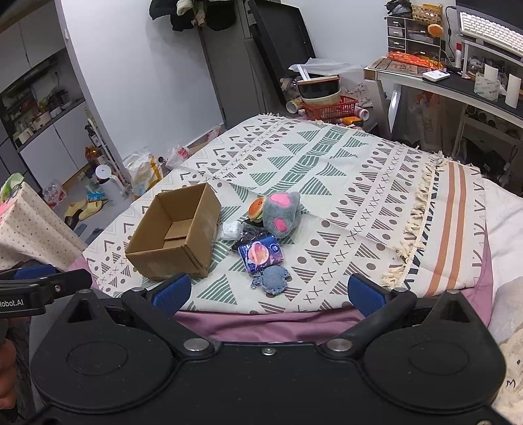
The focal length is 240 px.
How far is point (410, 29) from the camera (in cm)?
58.7
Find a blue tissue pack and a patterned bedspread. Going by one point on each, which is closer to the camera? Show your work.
Blue tissue pack: pixel (264, 253), depth ≈ 43.2 cm
Patterned bedspread: pixel (396, 214), depth ≈ 47.7 cm
Comparison: 43.2 < 47.7
Answer: blue tissue pack
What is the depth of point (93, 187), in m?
1.54
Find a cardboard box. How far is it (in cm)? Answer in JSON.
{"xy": [171, 236], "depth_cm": 56.5}
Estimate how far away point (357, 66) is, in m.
0.77
